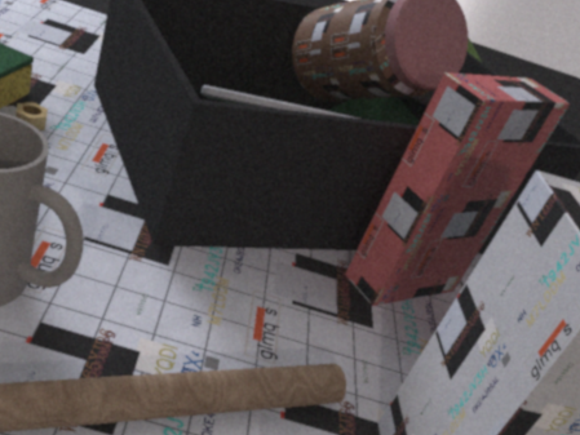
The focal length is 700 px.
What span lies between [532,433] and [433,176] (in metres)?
0.213

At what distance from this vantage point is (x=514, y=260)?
345 mm

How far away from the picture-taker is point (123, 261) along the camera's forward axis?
49.0 cm

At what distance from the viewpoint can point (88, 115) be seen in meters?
0.646

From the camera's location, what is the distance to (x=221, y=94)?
1.969ft

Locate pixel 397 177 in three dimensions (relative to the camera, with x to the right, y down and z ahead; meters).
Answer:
(0.077, -0.029, 0.519)

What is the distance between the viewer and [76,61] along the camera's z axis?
73.3 centimetres

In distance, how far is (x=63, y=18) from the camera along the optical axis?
81.7 cm

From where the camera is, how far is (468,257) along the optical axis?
22.78 inches

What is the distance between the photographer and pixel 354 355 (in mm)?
492

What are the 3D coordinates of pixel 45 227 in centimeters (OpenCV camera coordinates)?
(-17.6, 0.7, 49.1)

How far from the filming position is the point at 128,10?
59.8 centimetres

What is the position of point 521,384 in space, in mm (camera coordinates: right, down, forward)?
(101, 73, 313)
